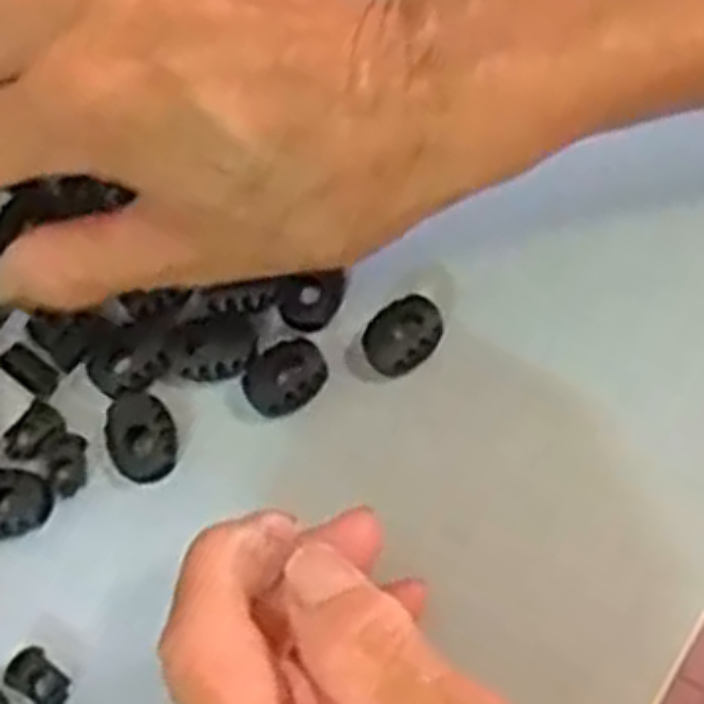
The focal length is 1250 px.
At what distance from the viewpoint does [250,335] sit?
328 millimetres

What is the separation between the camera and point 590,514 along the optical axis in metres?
0.31

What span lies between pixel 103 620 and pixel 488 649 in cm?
9.3

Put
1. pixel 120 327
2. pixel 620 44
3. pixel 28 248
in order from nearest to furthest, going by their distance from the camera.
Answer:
pixel 620 44 < pixel 28 248 < pixel 120 327

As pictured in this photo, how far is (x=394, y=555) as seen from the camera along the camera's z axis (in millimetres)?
312

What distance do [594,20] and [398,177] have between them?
0.177 ft

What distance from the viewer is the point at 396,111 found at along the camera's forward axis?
0.26m

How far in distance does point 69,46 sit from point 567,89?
0.341 feet

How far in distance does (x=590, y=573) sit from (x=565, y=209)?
0.10 m

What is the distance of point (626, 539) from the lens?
31.0cm

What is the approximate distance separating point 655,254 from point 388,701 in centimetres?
15.3

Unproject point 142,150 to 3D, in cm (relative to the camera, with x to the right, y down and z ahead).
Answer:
(-4.3, -4.2, 26.3)

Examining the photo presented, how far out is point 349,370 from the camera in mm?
327

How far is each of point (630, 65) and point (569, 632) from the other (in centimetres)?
13.7

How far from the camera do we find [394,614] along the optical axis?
254 millimetres

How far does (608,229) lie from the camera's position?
0.34m

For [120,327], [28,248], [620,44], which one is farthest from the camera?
[120,327]

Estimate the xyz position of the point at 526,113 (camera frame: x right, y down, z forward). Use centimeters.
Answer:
(3.7, -5.0, 25.9)

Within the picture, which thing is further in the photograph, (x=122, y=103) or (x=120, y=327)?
(x=120, y=327)

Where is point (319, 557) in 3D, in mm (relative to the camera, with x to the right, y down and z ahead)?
(-6, 43, 268)

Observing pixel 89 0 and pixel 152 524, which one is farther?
pixel 152 524

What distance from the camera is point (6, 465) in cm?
32.4

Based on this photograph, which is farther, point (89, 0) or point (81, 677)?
point (81, 677)
